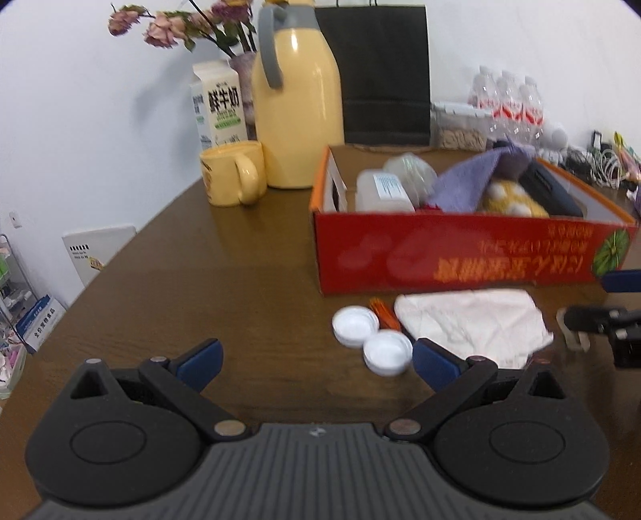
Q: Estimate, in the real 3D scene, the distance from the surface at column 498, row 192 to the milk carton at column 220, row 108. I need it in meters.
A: 0.453 meters.
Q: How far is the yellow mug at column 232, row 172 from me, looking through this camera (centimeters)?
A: 38.1 centimeters.
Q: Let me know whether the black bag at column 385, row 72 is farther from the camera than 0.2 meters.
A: Yes.
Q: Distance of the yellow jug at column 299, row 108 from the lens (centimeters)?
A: 38.0 centimeters.
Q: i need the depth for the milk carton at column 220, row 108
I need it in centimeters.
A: 45.4 centimeters.
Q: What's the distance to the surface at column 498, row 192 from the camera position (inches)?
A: 10.6 inches.
